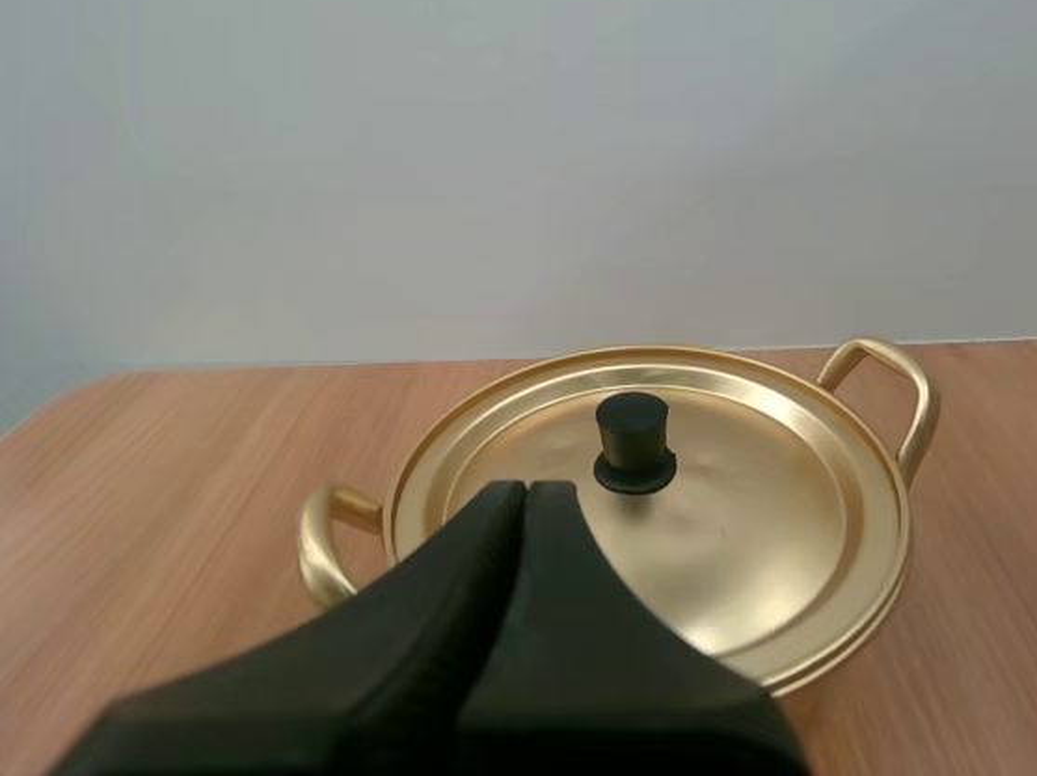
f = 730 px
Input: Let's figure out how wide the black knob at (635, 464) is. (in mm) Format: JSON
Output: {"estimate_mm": 20}
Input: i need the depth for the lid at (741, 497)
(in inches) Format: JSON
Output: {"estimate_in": 8.9}
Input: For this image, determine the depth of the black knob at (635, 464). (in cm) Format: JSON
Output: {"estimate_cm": 22.9}
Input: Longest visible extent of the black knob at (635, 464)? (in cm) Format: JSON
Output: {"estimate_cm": 3.2}
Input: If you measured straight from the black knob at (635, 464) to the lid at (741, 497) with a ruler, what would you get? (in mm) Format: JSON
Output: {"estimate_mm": 35}
